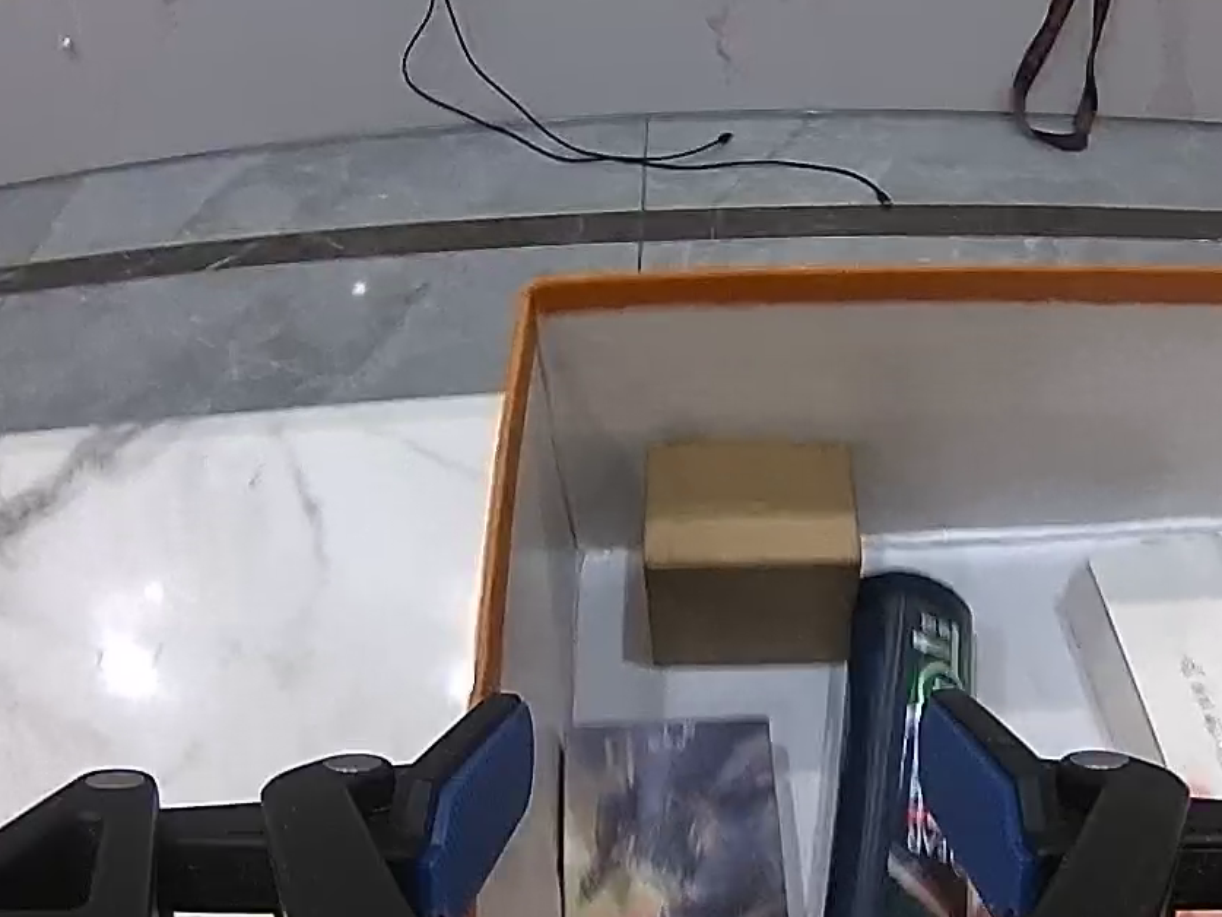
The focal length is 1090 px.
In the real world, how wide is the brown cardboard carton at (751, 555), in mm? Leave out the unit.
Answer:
56
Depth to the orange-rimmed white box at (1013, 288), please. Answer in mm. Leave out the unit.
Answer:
273
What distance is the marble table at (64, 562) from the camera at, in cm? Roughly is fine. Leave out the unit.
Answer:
35
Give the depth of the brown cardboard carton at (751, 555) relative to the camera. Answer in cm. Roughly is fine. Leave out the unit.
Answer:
28
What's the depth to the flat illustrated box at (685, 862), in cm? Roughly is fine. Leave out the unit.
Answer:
26
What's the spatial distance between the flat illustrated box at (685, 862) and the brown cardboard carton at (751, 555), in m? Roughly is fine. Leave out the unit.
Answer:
0.08
